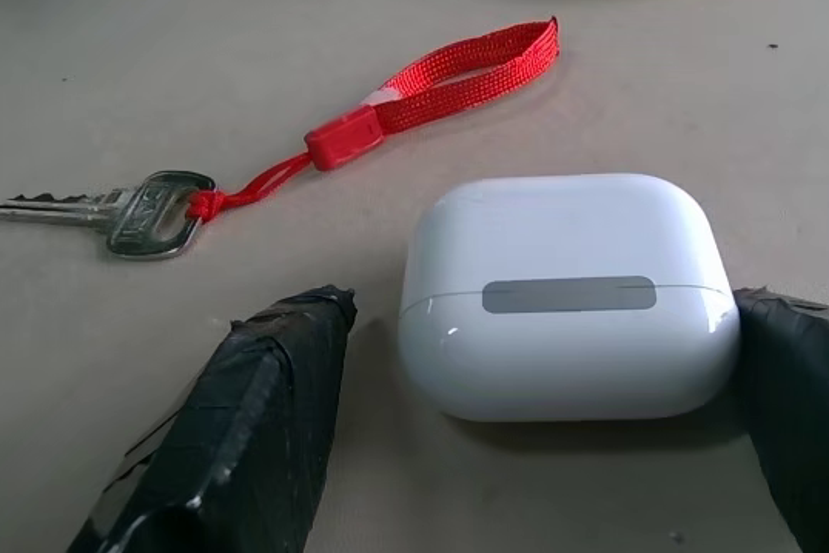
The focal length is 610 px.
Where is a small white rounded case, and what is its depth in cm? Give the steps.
Position in the image: (567, 291)
Edges: (403, 300), (731, 294)
Apparent size = sqrt((731 - 403)^2 + (300 - 294)^2) = 328 px
Physical size: about 4.8 cm
Distance from the camera = focal length * physical size / apparent size = 610 * 4.8 / 328 = 8.9 cm
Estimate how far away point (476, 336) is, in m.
0.083
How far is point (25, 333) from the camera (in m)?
0.114
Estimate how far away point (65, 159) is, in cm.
15.0
